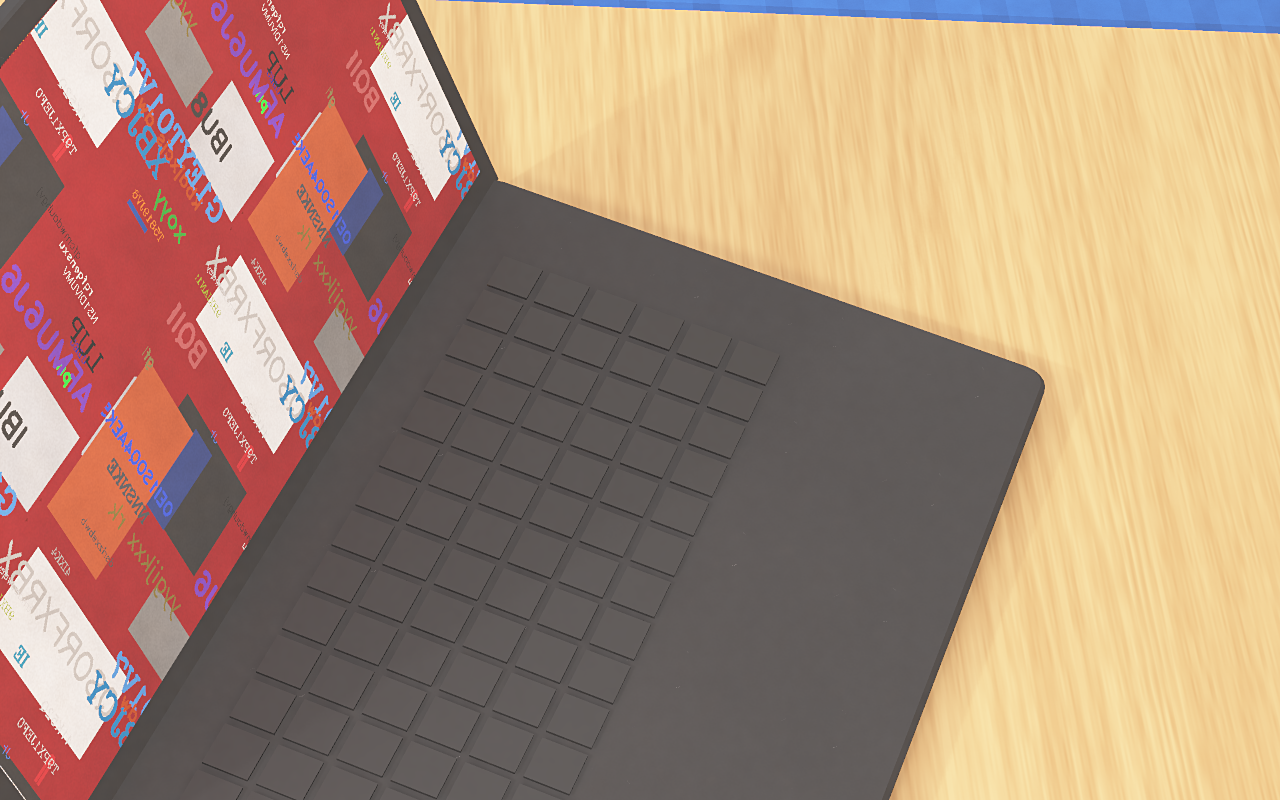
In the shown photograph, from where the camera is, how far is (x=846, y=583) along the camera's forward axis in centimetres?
90.1

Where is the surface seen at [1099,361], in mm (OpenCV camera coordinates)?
(175, -15, 995)

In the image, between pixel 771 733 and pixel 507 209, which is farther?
pixel 507 209

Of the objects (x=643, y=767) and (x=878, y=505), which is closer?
(x=643, y=767)

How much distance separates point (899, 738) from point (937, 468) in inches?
4.61

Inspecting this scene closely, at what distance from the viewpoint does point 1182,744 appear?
88.6cm

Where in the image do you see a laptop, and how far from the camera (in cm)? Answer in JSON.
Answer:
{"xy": [434, 450], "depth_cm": 91.9}

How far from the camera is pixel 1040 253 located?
1.03 metres

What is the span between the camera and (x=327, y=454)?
2.999ft

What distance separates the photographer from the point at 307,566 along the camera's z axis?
0.88 meters

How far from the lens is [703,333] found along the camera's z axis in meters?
0.97

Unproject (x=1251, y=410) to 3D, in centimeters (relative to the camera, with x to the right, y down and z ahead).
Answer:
(23.1, 0.4, 98.6)

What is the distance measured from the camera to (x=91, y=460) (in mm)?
806

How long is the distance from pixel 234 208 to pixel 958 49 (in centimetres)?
36.7

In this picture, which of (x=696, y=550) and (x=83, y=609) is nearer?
(x=83, y=609)

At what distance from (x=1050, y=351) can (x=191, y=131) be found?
34.4 centimetres

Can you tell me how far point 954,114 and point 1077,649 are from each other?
265 millimetres

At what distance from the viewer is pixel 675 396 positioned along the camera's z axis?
947 mm
